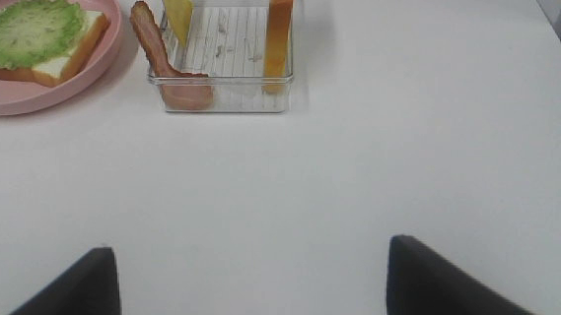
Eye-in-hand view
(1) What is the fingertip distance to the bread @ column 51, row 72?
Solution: 421 millimetres
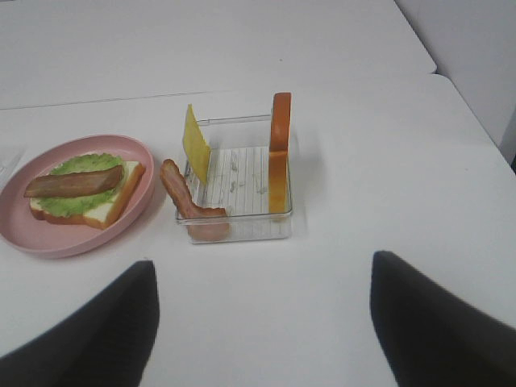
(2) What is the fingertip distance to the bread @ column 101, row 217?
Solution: 415 millimetres
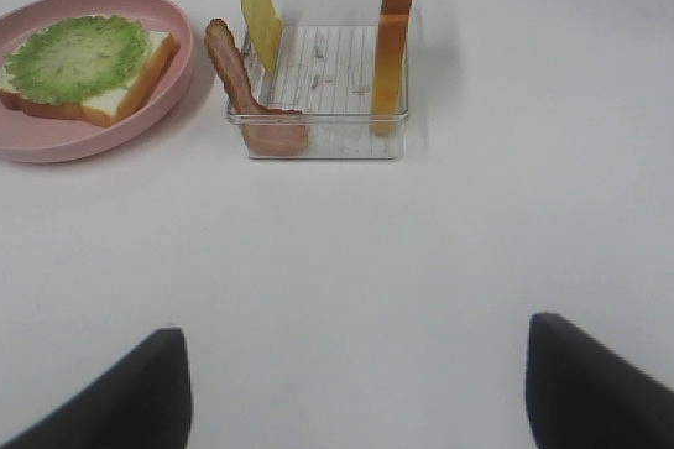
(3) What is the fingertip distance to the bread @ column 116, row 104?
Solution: 421 millimetres
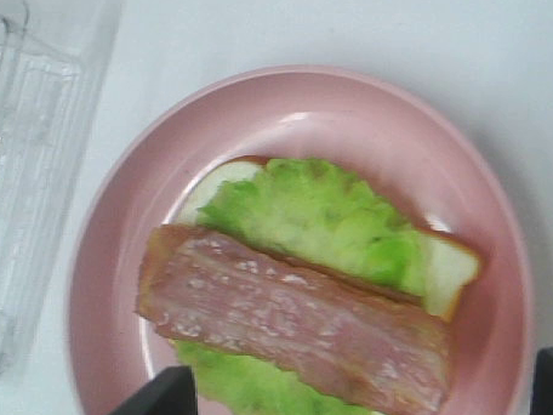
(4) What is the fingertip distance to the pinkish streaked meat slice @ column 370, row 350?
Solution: 115 millimetres
